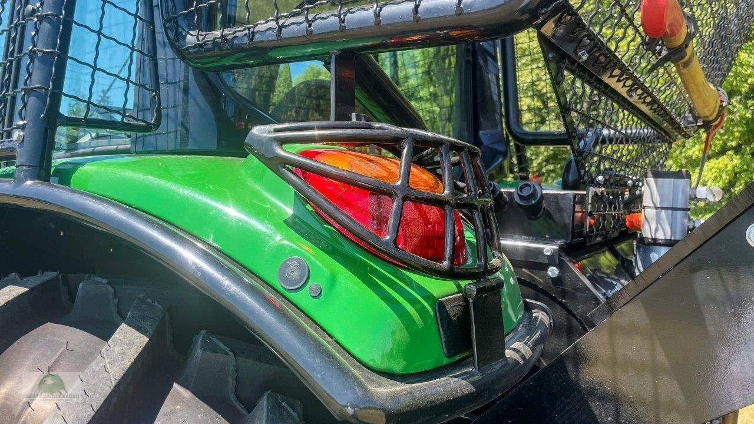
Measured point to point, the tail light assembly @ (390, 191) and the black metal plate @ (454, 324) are 25 cm apart.
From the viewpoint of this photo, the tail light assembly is 108 cm away.
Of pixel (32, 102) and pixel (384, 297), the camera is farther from pixel (32, 102).
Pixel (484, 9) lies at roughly 118 cm from the camera.
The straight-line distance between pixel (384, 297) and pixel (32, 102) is 75 cm.
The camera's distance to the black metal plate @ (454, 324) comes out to 119 cm.
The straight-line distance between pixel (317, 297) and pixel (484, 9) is 49 cm.
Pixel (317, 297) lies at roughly 113 cm from the camera.
